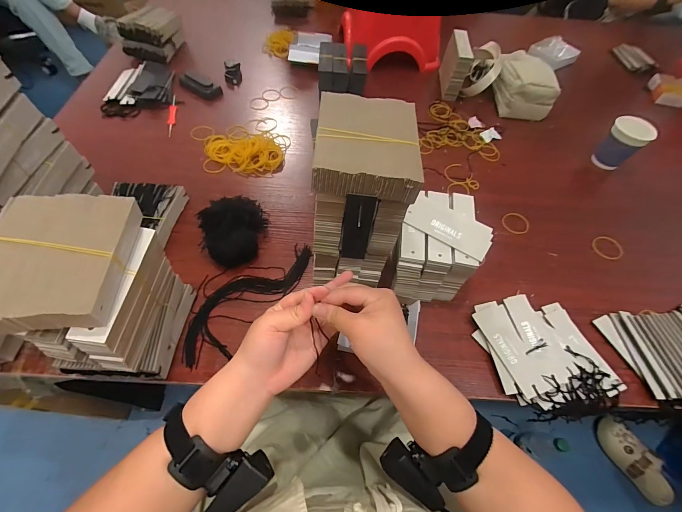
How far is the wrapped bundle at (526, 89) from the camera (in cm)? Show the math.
Edge pixels: (523, 50), (523, 120)
Physical span parallel to the image plane: about 16.9 cm
Span in pixels = 120 - 50 = 70 px
Focal length: about 320 px
Depth = focal length * physical span / span in pixels = 320 * 16.9 / 70 = 77.3 cm
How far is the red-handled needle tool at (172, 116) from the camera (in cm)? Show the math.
Edge pixels: (174, 95), (170, 137)
Physical span parallel to the image plane: about 9.3 cm
Span in pixels = sqrt((174 - 170)^2 + (137 - 95)^2) = 42 px
Depth = focal length * physical span / span in pixels = 320 * 9.3 / 42 = 70.9 cm
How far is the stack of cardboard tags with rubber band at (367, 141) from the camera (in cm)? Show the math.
Edge pixels: (379, 98), (379, 199)
Physical span parallel to the image plane: about 10.9 cm
Span in pixels = 199 - 98 = 101 px
Depth = focal length * physical span / span in pixels = 320 * 10.9 / 101 = 34.5 cm
